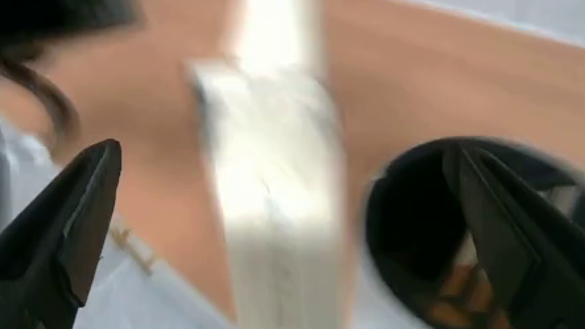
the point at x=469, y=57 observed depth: 682 mm.
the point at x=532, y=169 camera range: 286 mm.
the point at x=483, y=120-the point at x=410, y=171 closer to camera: The point at x=410, y=171.
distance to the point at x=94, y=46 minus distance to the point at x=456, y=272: 611 mm.
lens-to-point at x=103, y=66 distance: 812 mm.
